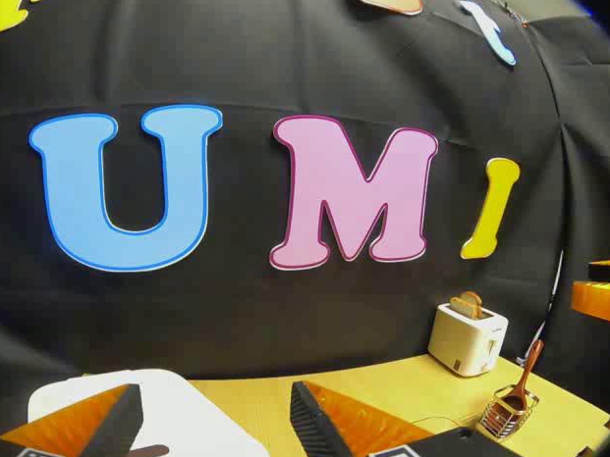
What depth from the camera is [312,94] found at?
1.690 ft

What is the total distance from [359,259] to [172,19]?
630mm

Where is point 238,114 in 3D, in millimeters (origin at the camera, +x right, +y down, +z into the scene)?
(-100, -218, 485)

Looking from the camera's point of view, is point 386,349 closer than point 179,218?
No

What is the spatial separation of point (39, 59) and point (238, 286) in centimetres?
63.4

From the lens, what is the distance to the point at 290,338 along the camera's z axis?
63.4cm

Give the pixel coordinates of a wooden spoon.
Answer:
[527, 372]

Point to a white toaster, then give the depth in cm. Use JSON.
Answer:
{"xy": [468, 337], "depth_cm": 63.8}

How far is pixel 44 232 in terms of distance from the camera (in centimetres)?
41.3

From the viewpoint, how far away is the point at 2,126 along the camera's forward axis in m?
0.338

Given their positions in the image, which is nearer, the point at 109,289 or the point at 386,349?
the point at 109,289

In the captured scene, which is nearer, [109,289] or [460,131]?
[109,289]

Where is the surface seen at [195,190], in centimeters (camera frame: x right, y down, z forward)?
(-17.6, -7.2, 48.9)

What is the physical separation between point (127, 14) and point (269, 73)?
0.305 metres

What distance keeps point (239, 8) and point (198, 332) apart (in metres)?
0.729

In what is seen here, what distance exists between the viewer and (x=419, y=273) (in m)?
0.676

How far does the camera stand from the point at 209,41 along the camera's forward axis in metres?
0.446

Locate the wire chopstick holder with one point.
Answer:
(508, 416)

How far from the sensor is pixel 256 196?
0.527 m

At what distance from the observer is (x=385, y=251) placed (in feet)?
2.060
